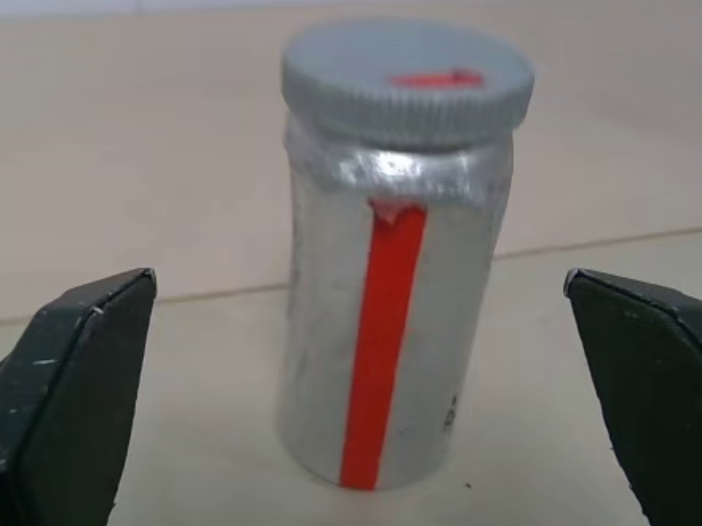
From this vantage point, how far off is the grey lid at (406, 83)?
4.4 inches

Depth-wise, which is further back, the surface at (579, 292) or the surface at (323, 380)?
the surface at (323, 380)

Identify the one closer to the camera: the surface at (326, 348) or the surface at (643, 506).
the surface at (643, 506)

